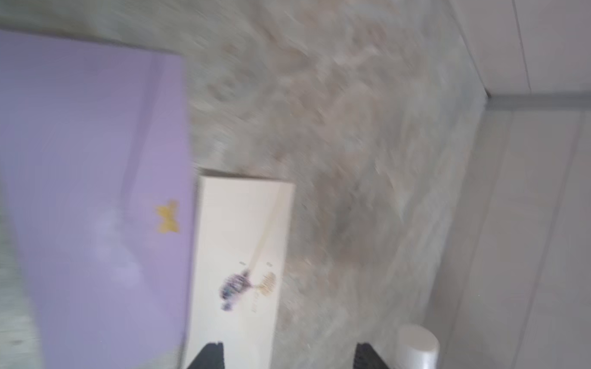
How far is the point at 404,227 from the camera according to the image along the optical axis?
513 mm

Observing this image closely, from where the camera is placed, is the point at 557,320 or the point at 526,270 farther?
the point at 526,270

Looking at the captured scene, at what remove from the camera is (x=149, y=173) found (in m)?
0.206

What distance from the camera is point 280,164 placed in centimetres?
29.2

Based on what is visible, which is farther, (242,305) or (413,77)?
(413,77)

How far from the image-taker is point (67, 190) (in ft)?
0.571

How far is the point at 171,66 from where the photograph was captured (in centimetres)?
20.5

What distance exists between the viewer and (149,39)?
0.194 metres

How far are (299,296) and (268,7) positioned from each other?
0.289m

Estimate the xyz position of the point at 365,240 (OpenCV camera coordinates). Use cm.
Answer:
(10.4, 7.9, 43.2)

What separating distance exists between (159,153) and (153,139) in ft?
0.034

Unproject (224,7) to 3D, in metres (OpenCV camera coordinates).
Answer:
(-0.056, -0.129, 0.227)

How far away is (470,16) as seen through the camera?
531 millimetres

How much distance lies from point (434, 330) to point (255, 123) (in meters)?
0.706

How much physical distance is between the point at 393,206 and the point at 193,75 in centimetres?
36.4

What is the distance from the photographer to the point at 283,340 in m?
0.341

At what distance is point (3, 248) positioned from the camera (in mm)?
158

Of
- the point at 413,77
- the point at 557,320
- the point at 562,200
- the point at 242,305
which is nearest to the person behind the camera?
the point at 242,305

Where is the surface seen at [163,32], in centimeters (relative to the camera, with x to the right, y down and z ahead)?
(-9.1, -9.8, 20.0)

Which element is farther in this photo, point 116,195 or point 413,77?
point 413,77

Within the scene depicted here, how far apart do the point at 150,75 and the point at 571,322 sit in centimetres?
80.3

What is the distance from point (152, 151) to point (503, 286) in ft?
2.481

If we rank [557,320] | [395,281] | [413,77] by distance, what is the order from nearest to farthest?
[413,77], [395,281], [557,320]
